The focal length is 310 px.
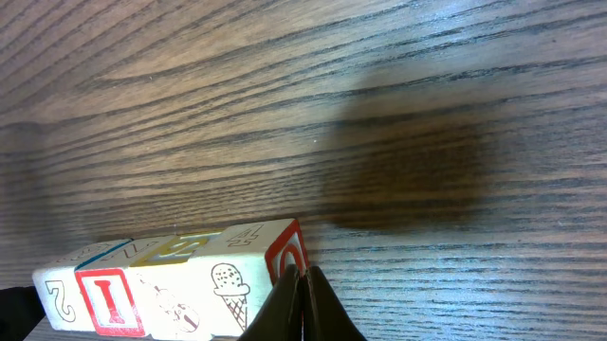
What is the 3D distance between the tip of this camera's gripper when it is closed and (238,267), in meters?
0.020

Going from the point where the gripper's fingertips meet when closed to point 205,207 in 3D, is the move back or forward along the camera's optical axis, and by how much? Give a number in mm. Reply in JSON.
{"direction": "forward", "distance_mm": 38}

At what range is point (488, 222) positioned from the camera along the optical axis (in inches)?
3.80

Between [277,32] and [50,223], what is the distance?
0.550 ft

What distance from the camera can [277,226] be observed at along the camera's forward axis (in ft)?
0.367

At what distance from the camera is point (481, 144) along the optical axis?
92 mm

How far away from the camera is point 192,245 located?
4.81 inches

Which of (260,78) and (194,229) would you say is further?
(194,229)

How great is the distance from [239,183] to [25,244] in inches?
6.29

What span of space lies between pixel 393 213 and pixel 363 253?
0.063ft

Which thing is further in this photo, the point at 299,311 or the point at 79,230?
the point at 79,230

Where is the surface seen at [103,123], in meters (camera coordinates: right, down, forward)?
(-0.091, -0.021, 0.142)

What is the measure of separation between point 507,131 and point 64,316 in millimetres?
186

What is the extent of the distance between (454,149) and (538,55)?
32 mm

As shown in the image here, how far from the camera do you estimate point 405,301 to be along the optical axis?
0.112m

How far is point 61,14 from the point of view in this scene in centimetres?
13.6

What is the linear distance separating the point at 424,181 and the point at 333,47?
53 millimetres

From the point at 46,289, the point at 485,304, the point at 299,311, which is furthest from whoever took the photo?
the point at 46,289

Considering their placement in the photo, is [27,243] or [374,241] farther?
[27,243]

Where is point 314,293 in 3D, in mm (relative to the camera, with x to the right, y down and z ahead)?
(3, 30, 73)

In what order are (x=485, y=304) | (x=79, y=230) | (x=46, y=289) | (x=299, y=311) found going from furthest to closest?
(x=79, y=230) > (x=46, y=289) > (x=485, y=304) > (x=299, y=311)

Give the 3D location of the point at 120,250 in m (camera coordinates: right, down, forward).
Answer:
(-0.080, 0.036, 0.136)

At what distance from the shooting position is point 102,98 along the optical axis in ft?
0.454

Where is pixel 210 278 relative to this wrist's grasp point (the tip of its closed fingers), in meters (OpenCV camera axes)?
(-0.029, 0.001, 0.005)

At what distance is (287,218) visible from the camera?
12.0 centimetres

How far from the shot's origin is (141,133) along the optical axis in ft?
0.444

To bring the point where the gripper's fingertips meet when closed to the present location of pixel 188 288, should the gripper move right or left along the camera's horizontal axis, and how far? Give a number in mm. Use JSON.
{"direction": "left", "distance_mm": 38}
